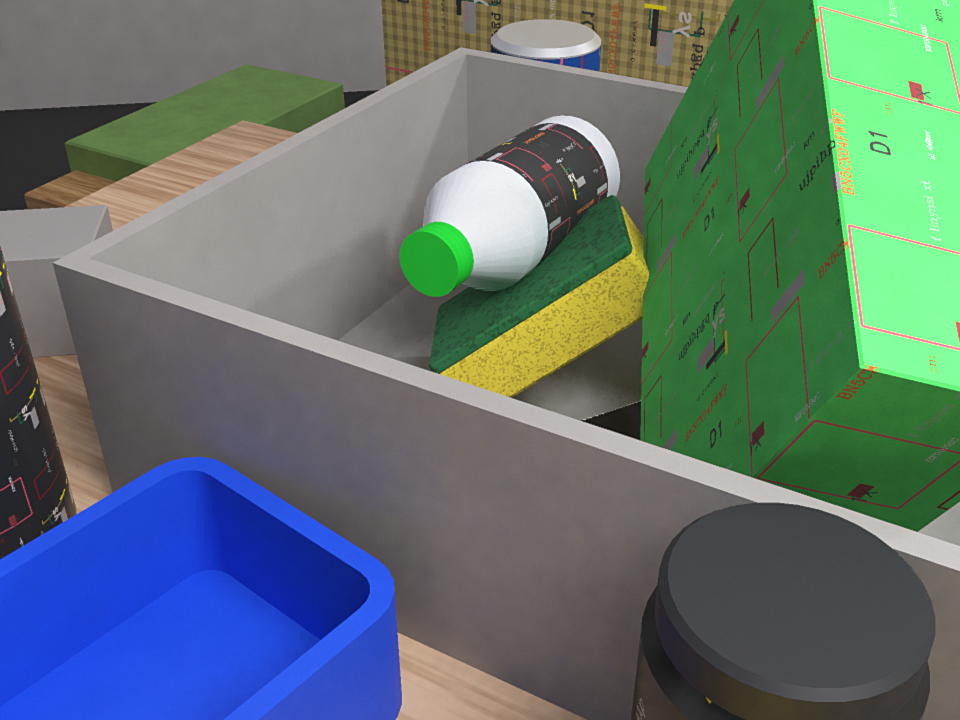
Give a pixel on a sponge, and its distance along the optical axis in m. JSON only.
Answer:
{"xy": [547, 308], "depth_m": 0.472}

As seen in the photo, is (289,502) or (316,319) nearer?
(289,502)

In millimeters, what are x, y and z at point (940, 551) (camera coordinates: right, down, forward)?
(117, 49, 271)

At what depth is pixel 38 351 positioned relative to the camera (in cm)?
56.3

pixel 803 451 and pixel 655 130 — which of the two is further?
pixel 655 130

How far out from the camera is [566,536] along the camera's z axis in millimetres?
331

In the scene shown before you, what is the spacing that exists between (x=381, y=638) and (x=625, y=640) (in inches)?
3.10

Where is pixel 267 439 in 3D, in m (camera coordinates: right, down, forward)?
(-0.078, 0.029, 0.387)

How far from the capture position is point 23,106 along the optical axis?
3057 millimetres

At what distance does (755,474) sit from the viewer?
1.014 ft

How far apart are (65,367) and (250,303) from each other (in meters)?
0.129

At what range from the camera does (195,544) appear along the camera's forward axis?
421 mm

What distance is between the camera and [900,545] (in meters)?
0.272

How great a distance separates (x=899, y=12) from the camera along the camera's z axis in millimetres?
353

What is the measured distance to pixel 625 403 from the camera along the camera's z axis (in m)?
0.523

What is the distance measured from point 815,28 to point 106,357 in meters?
0.284

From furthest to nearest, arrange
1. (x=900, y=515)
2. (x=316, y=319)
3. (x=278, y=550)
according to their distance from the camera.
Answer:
1. (x=316, y=319)
2. (x=278, y=550)
3. (x=900, y=515)

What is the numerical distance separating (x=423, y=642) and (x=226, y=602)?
8.0 centimetres
